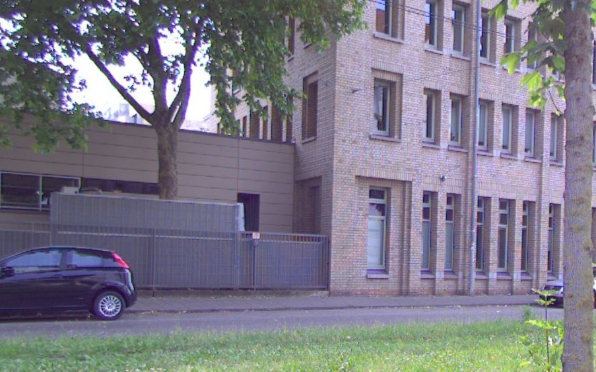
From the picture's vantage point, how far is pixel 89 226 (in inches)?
724

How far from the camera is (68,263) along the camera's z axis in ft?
45.1

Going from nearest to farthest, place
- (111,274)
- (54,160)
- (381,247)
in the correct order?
(111,274)
(54,160)
(381,247)

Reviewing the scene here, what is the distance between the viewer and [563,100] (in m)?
3.18

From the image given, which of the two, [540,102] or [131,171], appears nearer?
[540,102]

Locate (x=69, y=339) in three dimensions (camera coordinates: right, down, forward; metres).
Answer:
(-3.16, 2.08, 9.41)

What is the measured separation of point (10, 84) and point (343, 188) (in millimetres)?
10405

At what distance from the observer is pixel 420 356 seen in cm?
810

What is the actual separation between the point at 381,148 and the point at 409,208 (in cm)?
230

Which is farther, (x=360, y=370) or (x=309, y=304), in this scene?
(x=309, y=304)

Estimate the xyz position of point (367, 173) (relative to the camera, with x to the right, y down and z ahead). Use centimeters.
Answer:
(239, -40, 2221)

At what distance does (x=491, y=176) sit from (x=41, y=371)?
20.1 m

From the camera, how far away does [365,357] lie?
7884mm

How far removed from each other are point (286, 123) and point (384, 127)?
4.35 meters

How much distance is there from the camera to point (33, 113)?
16.9 meters

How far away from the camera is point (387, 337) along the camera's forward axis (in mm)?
10396

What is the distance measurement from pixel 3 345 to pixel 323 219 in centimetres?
1354

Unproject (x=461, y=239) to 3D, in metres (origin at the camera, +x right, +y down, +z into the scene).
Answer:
(6.04, 1.88, 23.50)

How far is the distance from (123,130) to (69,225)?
4611 millimetres

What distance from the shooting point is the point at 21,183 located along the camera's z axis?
82.8 ft

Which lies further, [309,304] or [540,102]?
[309,304]

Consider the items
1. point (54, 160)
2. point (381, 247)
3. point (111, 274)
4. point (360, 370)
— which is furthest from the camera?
point (381, 247)

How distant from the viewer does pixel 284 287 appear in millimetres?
20386
